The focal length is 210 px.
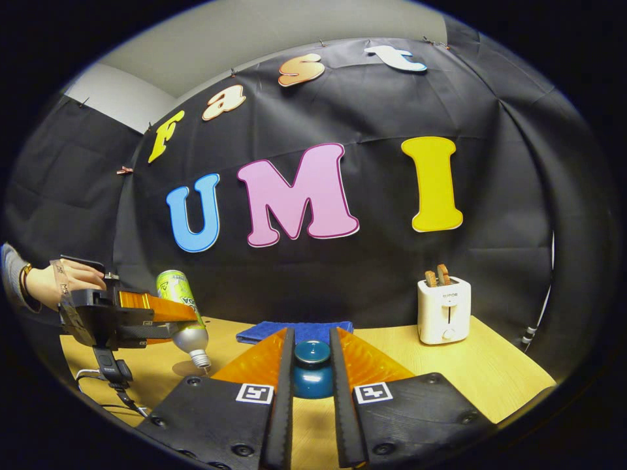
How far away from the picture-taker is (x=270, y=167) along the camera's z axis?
714 millimetres

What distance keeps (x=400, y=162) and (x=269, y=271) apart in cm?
59.2

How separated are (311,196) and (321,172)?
9.5 cm

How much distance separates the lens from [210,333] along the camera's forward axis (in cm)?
67.4

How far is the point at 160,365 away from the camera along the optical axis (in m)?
0.34

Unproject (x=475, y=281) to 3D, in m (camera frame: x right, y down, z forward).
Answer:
(0.480, 0.152, 0.471)

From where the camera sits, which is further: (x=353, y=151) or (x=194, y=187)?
(x=194, y=187)

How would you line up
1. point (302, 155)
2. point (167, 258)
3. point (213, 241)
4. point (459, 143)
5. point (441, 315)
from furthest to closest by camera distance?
point (167, 258) → point (213, 241) → point (302, 155) → point (459, 143) → point (441, 315)

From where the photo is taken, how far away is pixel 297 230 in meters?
0.68

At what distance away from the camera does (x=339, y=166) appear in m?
0.62

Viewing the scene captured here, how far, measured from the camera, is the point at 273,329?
26.18 inches

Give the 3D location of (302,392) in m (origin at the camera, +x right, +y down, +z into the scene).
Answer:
(-0.006, 0.098, 0.084)

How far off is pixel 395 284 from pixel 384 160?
0.42 m

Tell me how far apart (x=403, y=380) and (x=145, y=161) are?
184.5 centimetres

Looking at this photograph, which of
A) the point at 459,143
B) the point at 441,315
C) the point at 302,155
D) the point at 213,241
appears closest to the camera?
the point at 441,315

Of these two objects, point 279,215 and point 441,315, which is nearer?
point 441,315

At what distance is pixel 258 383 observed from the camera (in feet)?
0.23

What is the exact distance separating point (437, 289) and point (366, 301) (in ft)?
0.89

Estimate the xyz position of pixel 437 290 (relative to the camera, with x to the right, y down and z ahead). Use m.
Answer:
(0.280, 0.139, 0.400)

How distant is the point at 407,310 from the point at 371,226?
0.33m

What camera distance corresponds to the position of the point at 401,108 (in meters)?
0.54

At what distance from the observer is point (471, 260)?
1.573 feet
